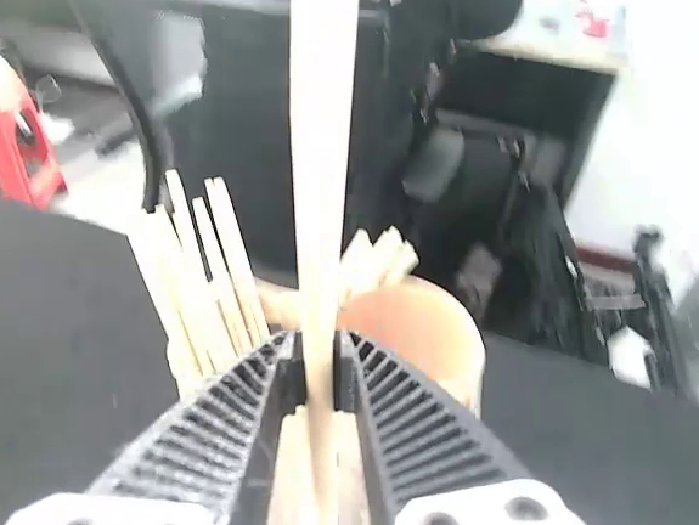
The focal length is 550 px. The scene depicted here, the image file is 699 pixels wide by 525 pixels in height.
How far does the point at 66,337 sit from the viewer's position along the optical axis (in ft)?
1.51

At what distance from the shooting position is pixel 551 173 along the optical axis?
4.676ft

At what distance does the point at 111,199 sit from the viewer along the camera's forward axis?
1.73m

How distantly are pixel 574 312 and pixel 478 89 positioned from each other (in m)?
0.61

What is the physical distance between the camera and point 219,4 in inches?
23.15

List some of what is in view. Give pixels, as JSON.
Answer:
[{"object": "chopstick", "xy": [319, 144]}]

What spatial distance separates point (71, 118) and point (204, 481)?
2.29m

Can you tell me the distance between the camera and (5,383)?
0.42 m

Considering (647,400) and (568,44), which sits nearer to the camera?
(647,400)

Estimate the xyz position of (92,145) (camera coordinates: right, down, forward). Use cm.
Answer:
(-90.8, -41.6, 195.5)

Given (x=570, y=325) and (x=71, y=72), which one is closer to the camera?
(x=570, y=325)

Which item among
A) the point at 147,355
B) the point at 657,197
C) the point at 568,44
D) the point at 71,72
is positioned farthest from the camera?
the point at 71,72

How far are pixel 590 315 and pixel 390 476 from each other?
1.08m

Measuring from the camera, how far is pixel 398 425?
0.10 meters

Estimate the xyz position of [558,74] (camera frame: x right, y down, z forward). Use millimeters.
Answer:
(490, -440, 1282)

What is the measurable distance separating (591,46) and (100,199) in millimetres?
1438

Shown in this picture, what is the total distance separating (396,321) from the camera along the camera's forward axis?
312mm

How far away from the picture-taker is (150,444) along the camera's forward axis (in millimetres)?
90
